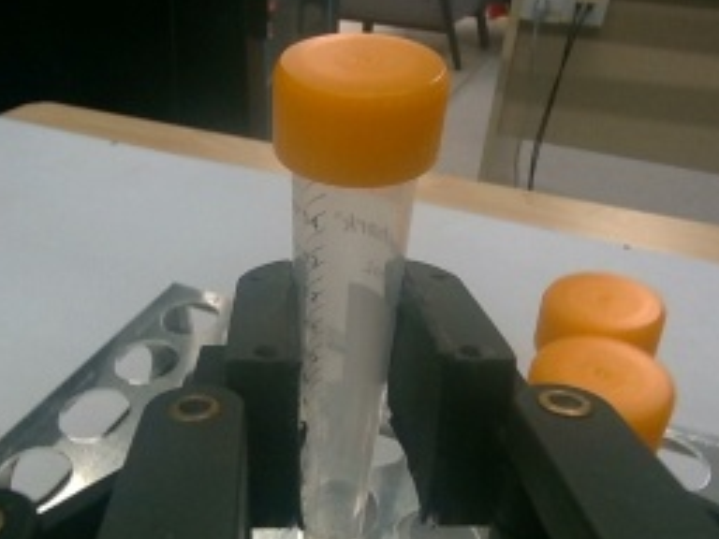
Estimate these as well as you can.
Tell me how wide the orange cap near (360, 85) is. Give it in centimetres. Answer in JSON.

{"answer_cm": 1.8}

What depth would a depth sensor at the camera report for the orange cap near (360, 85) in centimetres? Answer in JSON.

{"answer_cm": 6.2}

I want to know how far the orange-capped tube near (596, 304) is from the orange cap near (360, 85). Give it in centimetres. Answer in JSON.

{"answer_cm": 6.8}

